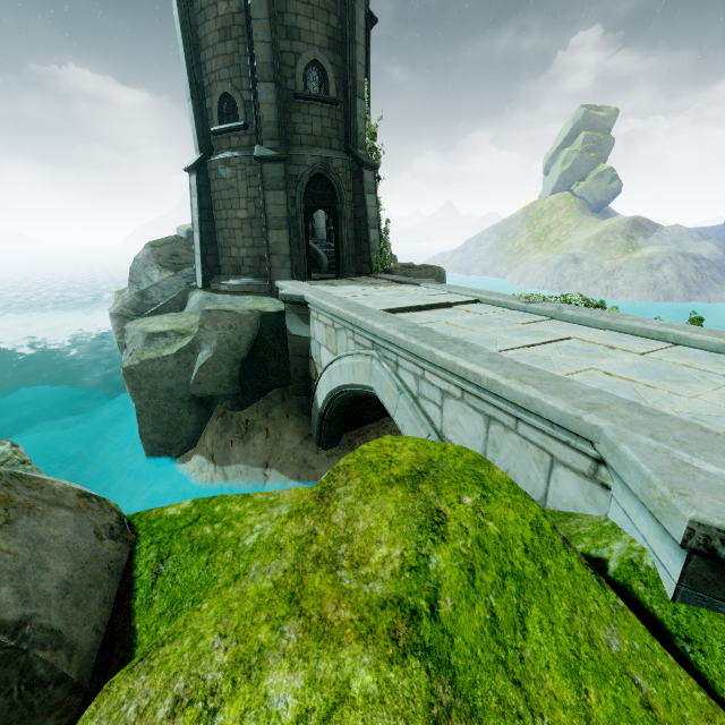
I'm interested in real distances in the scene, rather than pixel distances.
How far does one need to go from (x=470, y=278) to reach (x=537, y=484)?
195 feet

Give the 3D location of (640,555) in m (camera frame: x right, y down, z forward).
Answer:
(1.85, 1.28, 2.41)

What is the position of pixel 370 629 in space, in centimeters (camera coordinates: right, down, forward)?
(4, 117, 160)

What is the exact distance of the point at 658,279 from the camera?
35.8 metres

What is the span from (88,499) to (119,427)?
1590cm

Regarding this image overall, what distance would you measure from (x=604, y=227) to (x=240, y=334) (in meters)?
49.8

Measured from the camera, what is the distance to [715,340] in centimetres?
481

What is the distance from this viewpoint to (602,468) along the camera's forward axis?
293 cm

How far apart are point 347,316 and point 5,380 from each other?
5392 centimetres

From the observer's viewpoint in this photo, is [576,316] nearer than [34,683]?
No

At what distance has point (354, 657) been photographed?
1.50 metres

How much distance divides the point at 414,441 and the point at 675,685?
1.83 meters

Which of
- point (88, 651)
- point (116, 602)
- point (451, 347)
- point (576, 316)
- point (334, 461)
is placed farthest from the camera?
point (334, 461)

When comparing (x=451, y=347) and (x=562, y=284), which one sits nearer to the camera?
(x=451, y=347)

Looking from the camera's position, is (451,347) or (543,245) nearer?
(451,347)

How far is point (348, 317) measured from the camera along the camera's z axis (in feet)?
22.7

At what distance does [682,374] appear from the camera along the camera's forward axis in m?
4.20

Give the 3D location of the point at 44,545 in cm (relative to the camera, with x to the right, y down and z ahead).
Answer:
(-204, 117, 232)

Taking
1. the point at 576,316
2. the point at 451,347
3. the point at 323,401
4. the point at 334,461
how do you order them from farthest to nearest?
1. the point at 334,461
2. the point at 323,401
3. the point at 576,316
4. the point at 451,347

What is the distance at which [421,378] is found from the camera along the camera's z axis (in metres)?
5.16

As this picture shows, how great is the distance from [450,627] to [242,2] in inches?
590

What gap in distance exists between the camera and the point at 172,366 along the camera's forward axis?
10797mm

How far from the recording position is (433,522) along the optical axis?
6.87ft
